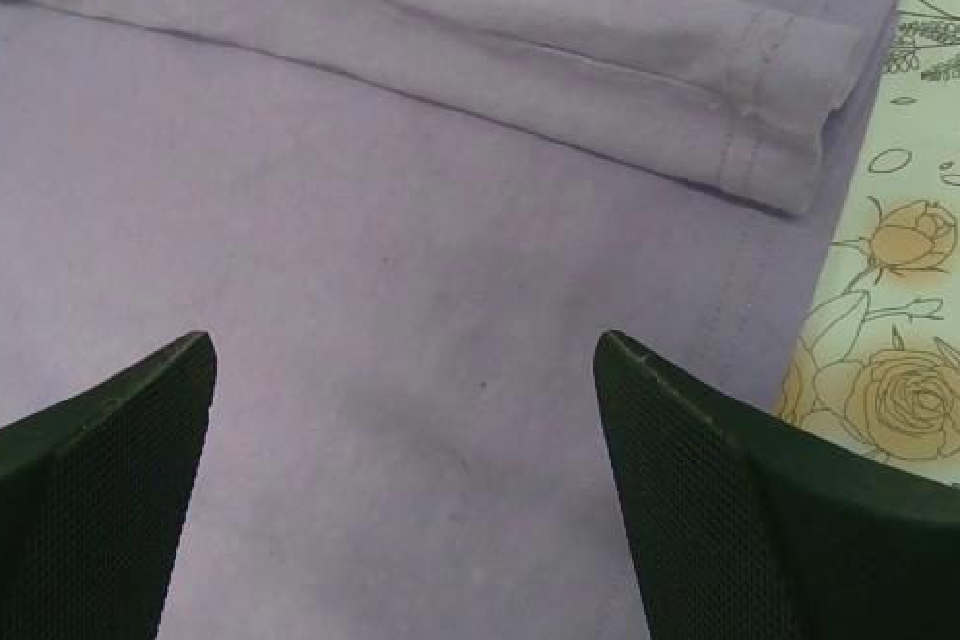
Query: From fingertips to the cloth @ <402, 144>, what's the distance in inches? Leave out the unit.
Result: 3.7
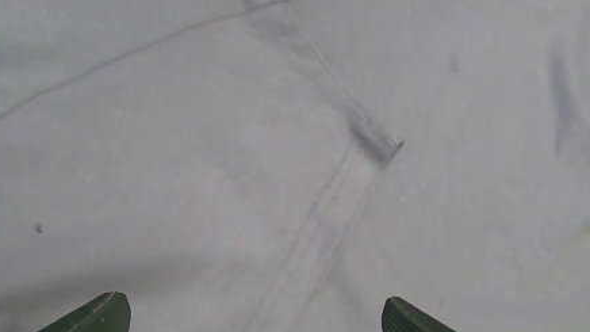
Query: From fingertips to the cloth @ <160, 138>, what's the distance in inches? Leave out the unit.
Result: 4.5
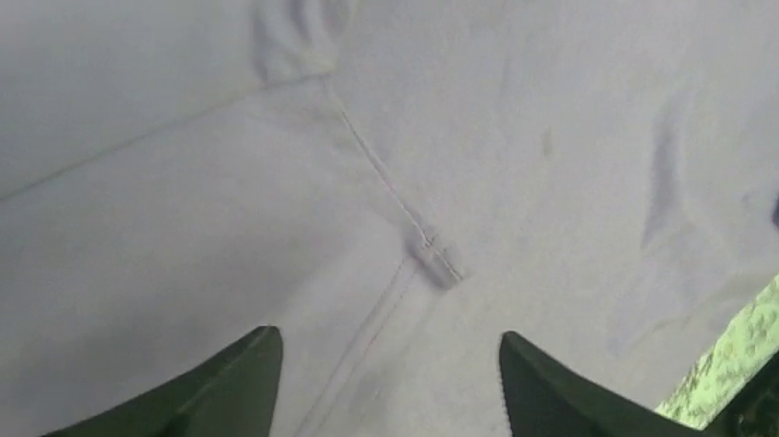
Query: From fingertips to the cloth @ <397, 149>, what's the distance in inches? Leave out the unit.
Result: 3.1
